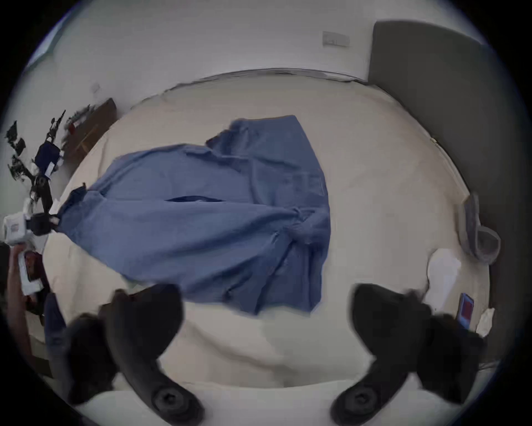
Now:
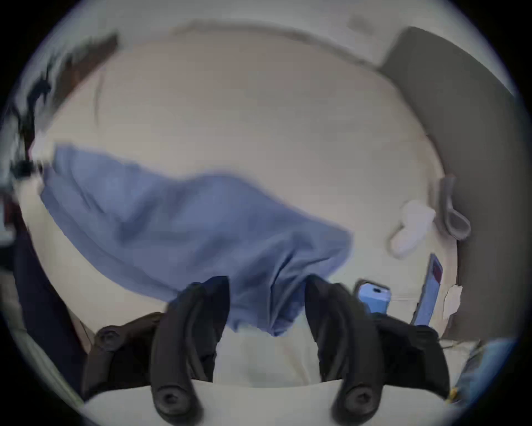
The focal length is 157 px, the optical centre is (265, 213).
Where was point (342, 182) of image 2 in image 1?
[356, 265]
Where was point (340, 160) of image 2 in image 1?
[354, 236]
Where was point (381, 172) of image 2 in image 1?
[402, 229]
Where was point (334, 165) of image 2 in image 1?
[346, 245]
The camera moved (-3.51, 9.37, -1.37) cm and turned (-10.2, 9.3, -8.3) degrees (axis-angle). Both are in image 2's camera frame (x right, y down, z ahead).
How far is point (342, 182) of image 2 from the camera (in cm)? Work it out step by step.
Same point in image 1: (356, 265)
Lens distortion: too large to triangulate
Estimated depth ≈ 21.4 cm
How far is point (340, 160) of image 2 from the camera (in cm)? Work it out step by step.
Same point in image 1: (354, 236)
Lens distortion: too large to triangulate
Estimated depth ≈ 22.4 cm
